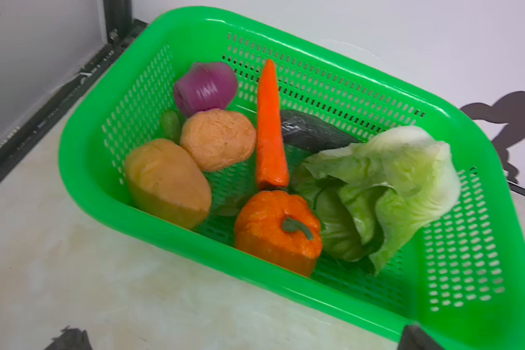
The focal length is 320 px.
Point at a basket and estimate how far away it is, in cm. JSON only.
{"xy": [459, 284], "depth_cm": 28.9}
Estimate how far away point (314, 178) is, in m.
0.303
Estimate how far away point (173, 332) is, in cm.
25.8
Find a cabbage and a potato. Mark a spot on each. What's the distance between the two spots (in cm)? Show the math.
Cabbage: at (379, 187), depth: about 25.6 cm
Potato: at (166, 181), depth: about 26.4 cm
Difference across the image: about 17.2 cm
Depth difference = 26.4 - 25.6 = 0.8 cm
Straight-line distance = sqrt(difference across the image^2 + depth difference^2) = sqrt(17.2^2 + 0.8^2) = 17.2 cm
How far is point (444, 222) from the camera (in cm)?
33.4
